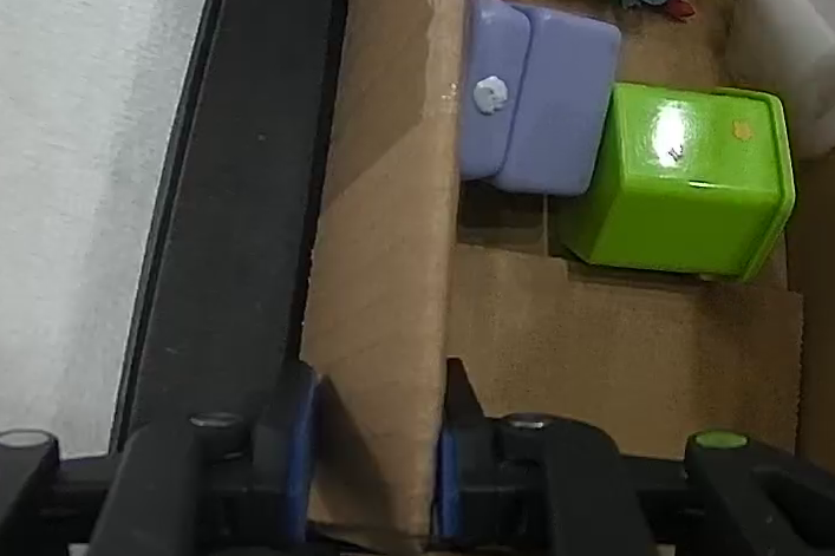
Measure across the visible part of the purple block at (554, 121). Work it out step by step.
True size ≈ 3.8 cm
Opposite edges: (547, 194), (567, 13)
Size in the image = sqrt((567 - 547)^2 + (194 - 13)^2) = 182 px
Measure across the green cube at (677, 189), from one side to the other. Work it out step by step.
True size ≈ 4.1 cm
Opposite edges: (669, 271), (687, 92)
Size in the image = sqrt((687 - 669)^2 + (271 - 92)^2) = 180 px
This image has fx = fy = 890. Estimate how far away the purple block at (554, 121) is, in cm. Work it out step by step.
Depth = focal length * true size / size in the image = 890 * 3.8 / 182 = 18.6 cm
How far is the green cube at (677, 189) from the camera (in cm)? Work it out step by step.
Depth = focal length * true size / size in the image = 890 * 4.1 / 180 = 20.3 cm
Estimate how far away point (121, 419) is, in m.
0.155
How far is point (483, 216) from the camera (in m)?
0.205
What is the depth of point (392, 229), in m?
0.138
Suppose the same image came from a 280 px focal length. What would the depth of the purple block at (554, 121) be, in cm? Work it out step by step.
Depth = focal length * true size / size in the image = 280 * 3.8 / 182 = 5.8 cm
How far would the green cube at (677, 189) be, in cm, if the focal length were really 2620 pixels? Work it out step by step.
Depth = focal length * true size / size in the image = 2620 * 4.1 / 180 = 59.7 cm
